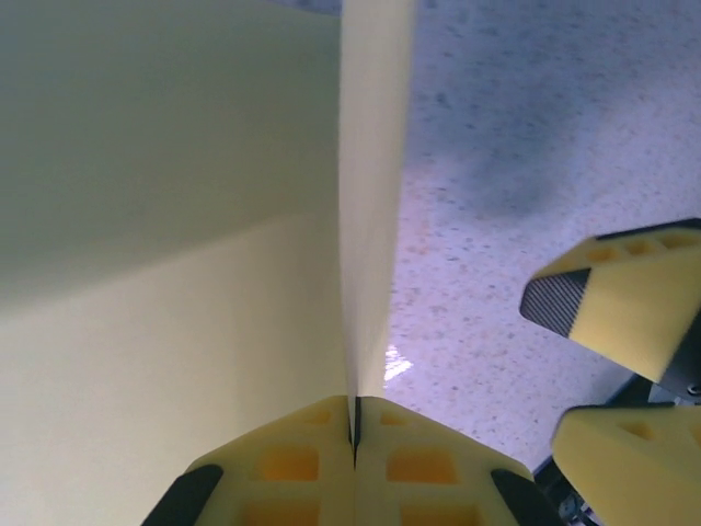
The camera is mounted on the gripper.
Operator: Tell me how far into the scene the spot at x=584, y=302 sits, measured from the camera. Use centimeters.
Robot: 14.8 cm.
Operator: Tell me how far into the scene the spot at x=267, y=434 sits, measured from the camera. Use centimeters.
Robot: 7.2 cm.
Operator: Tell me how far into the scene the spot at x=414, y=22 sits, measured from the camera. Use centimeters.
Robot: 13.9 cm.
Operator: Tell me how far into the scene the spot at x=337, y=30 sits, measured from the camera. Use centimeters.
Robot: 12.5 cm.
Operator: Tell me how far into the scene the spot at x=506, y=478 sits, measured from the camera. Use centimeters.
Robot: 5.9 cm.
